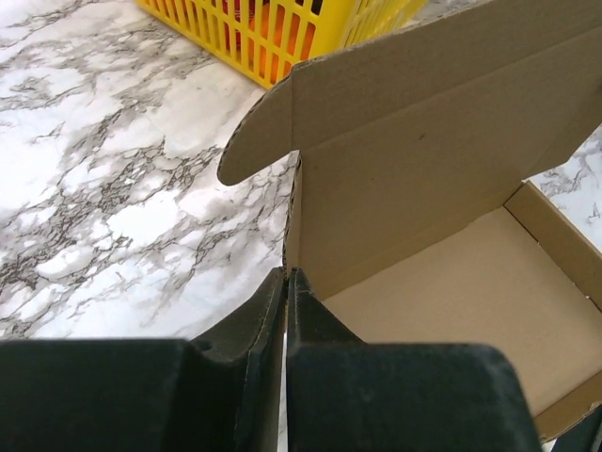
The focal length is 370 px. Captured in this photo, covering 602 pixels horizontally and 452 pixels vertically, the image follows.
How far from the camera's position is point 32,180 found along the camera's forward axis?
0.307m

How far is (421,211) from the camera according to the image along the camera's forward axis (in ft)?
0.708

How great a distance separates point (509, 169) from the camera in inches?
9.20

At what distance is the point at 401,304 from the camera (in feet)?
0.841

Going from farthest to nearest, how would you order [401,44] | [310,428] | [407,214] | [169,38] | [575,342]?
[169,38] > [575,342] > [407,214] > [401,44] > [310,428]

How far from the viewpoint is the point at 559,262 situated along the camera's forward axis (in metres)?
0.271

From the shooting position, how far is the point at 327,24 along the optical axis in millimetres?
281

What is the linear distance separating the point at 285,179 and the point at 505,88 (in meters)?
0.224

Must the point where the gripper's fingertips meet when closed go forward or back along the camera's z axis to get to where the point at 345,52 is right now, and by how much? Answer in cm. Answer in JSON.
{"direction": "back", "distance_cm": 4.8}

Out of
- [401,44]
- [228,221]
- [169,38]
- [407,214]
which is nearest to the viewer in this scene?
[401,44]

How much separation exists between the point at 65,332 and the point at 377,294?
0.733ft

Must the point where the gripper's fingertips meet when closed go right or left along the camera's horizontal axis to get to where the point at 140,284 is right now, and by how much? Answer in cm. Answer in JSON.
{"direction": "left", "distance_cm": 12.0}

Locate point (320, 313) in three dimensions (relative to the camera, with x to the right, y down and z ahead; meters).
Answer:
(0.004, 0.022, 0.096)

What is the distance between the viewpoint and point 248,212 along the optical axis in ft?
1.082

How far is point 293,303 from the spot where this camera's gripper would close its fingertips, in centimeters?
4.5

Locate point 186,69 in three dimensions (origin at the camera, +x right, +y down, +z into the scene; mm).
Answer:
(-126, -174, 395)

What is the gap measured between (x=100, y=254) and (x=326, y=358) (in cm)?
30.3

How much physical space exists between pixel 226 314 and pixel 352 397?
0.880 ft

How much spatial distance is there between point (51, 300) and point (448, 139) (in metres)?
0.286

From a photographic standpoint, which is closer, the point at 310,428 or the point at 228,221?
the point at 310,428

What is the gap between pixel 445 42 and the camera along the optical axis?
118 mm

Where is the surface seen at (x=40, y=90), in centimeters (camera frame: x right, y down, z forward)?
(-25.1, -13.4, 34.9)

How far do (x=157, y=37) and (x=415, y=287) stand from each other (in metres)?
0.383

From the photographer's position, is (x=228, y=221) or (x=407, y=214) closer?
(x=407, y=214)

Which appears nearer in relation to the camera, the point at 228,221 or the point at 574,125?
the point at 574,125

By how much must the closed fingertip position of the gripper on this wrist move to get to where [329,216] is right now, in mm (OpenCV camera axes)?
(18, -25, 17)

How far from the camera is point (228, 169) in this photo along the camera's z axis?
0.371ft
